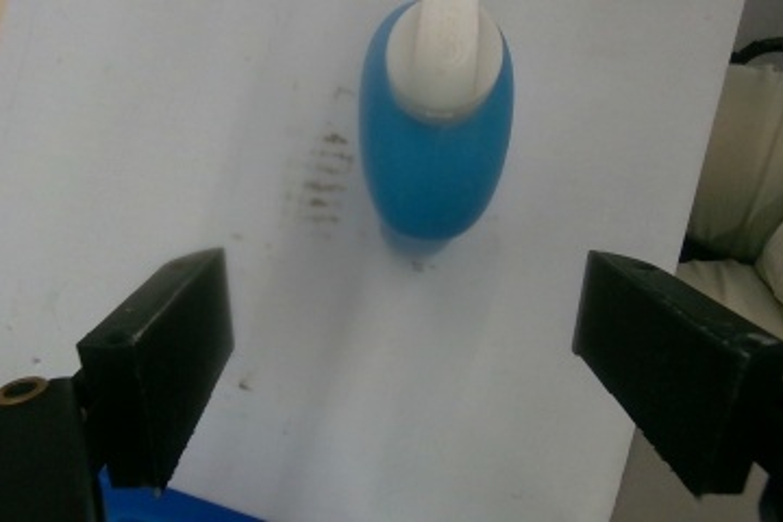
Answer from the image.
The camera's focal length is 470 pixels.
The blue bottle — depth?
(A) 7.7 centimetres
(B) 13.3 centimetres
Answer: B
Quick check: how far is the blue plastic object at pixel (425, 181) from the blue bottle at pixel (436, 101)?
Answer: 2.8 centimetres
